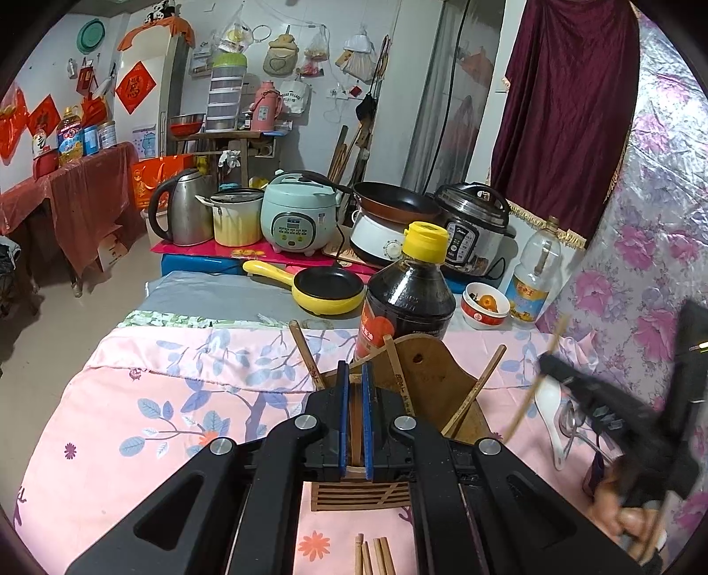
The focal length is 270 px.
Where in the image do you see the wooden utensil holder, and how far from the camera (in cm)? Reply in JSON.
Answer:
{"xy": [427, 380], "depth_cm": 20.9}

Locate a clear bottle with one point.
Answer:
(533, 274)

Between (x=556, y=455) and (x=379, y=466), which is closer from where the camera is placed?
(x=379, y=466)

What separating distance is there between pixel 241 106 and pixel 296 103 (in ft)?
1.314

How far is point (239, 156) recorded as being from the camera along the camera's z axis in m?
1.475

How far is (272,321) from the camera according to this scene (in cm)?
49.8

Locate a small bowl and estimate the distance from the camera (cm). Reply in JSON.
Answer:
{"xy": [484, 304], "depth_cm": 59.5}

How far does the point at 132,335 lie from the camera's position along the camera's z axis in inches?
13.98

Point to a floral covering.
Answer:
(641,265)

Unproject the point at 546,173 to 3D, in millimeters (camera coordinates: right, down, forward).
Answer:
(570, -383, 601)

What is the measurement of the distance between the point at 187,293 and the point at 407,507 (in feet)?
1.922

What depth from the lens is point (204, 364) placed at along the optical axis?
35.5cm

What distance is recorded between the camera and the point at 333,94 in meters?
1.629

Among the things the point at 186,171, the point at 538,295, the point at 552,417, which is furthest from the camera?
the point at 186,171

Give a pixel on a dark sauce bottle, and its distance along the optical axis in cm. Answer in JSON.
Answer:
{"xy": [407, 301], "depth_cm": 19.9}

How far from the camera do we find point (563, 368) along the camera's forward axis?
0.164 m

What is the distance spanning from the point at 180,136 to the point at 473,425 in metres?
2.044

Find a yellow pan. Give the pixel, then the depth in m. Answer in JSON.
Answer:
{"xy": [327, 290], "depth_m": 0.550}

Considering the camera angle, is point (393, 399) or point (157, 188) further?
point (157, 188)

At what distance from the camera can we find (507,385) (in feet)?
1.371

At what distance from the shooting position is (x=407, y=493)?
0.210 meters

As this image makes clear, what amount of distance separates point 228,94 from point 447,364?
196.8 centimetres

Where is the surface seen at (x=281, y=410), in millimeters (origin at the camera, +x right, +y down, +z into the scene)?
(-95, 141, 323)
